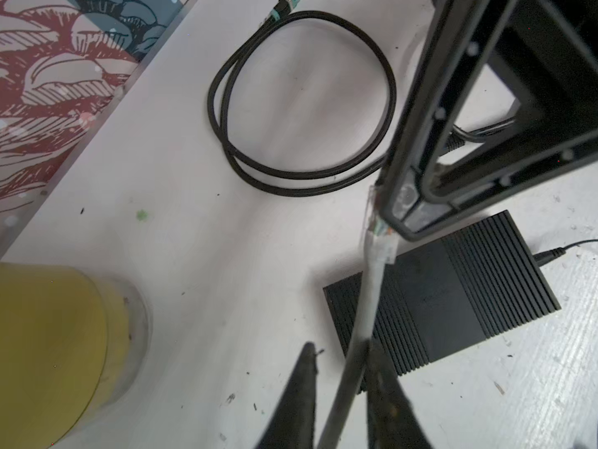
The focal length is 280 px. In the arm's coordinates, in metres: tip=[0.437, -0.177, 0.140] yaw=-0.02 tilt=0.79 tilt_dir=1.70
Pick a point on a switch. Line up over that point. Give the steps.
Switch: at (450, 296)
Spot straight below the gripper: (360, 320)
Gap right in the image ~ 0.063 m
Gap up in the image ~ 0.017 m
Image right, in the arm's axes = (cos(yaw), sin(yaw)) = (cos(-0.02), sin(-0.02)) = (1.000, -0.020)
Image up, in the arm's axes = (-sin(yaw), cos(yaw)) = (0.020, 1.000)
Move = gap right * image right + gap up * image up = 0.063 * (1.000, -0.020) + 0.017 * (0.020, 1.000) = (0.063, 0.016) m
Target = tip + move = (0.437, -0.177) + (0.063, 0.016) = (0.500, -0.161) m
Distance to move = sqrt(0.063**2 + 0.016**2) = 0.065 m
Lined up before moving (within 0.02 m)? 0.065 >= 0.02, so no
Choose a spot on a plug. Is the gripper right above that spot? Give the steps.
Plug: at (381, 233)
Spot straight below the gripper: (360, 320)
Gap right in the image ~ 0.017 m
Gap up in the image ~ 0.035 m
Image right, in the arm's axes = (cos(yaw), sin(yaw)) = (cos(-0.02), sin(-0.02)) = (1.000, -0.020)
Image up, in the arm's axes = (-sin(yaw), cos(yaw)) = (0.020, 1.000)
Move = gap right * image right + gap up * image up = 0.017 * (1.000, -0.020) + 0.035 * (0.020, 1.000) = (0.018, 0.035) m
Target = tip + move = (0.437, -0.177) + (0.018, 0.035) = (0.455, -0.142) m
Distance to move = sqrt(0.018**2 + 0.035**2) = 0.039 m
Lined up (within 0.02 m)? 0.039 >= 0.02, so no
